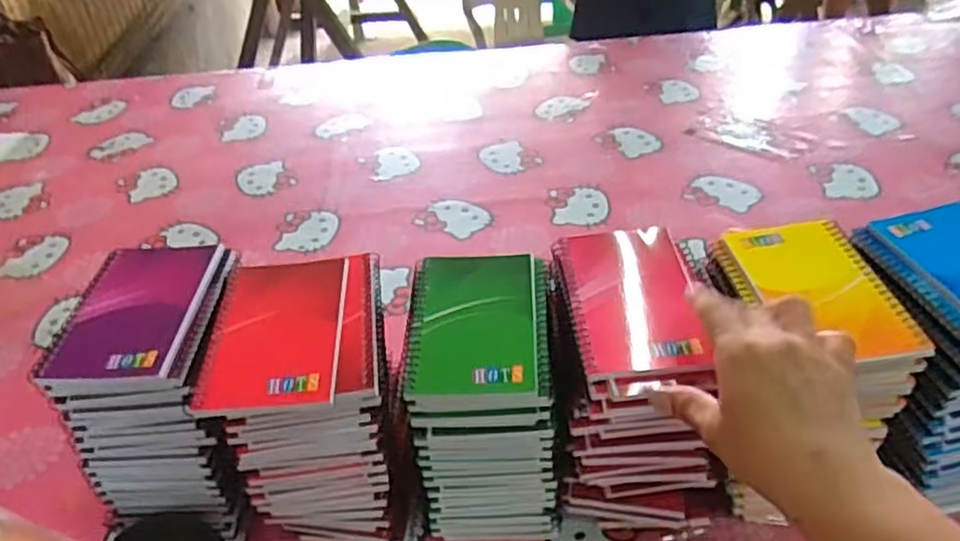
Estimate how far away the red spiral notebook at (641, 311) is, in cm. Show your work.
Edges: (614, 230), (650, 374)
True span ≈ 9.8 cm
Span in pixels = √((650 - 614)² + (374 - 230)²) = 148 px
Focal length ≈ 710 px
Distance from the camera = focal length · true span / span in pixels = 710 · 9.8 / 148 = 47.0 cm
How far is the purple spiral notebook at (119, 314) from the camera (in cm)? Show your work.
Edges: (39, 384), (224, 247)
True span ≈ 15.7 cm
Span in pixels = √((224 - 39)² + (384 - 247)²) = 230 px
Distance from the camera = focal length · true span / span in pixels = 710 · 15.7 / 230 = 48.5 cm
